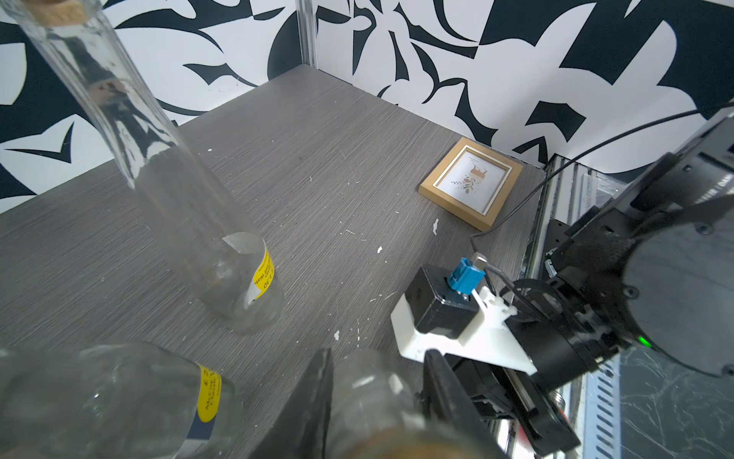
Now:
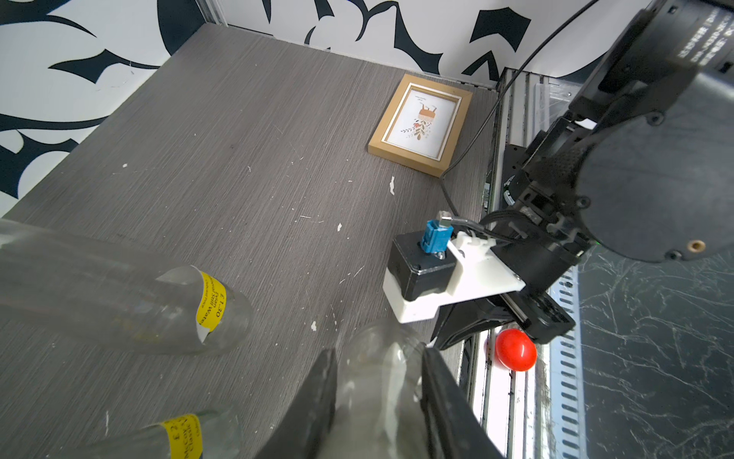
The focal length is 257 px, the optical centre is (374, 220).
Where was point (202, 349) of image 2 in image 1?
[236, 316]
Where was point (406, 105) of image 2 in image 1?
[460, 162]
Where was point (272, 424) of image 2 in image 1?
[273, 423]
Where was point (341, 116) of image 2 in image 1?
[399, 157]
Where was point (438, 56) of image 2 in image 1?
[493, 131]
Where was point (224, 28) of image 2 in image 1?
[315, 70]
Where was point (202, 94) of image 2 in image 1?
[286, 113]
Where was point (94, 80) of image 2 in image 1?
[209, 83]
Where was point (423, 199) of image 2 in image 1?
[462, 246]
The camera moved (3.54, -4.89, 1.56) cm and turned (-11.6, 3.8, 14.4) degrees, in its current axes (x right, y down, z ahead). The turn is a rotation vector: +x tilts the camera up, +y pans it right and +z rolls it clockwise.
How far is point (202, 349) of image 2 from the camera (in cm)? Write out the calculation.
In image 1: (236, 316)
Lens distortion: small
Without the rotation = (236, 316) rotated by (11.6, -3.8, -14.4) degrees = (245, 295)
Parallax in y = 295 - 349 = -54 px
Pixels from centre = 295 - 220 = 75 px
Depth = (focal length * move down - pixels from centre * move ahead) / parallax = (257 * (-4.89) - 75 * 1.56) / (-54) = (-1256.73 - 117) / (-54) = -1373.73 / (-54) = 25.4 cm
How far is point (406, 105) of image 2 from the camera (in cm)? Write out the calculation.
In image 1: (460, 162)
Lens distortion: small, but non-square pixels can throw off triangulation
Depth by eye ≈ 49.5 cm
